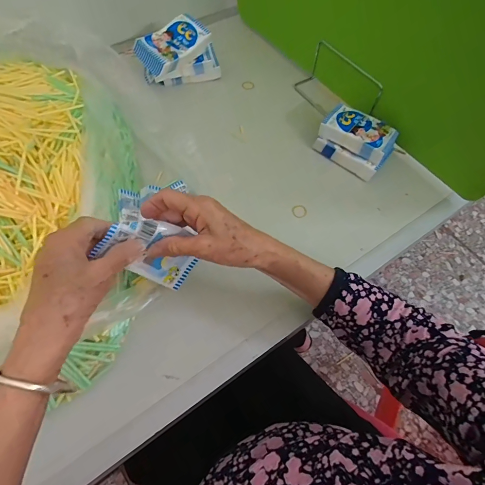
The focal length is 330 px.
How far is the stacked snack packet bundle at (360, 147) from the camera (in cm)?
52.3
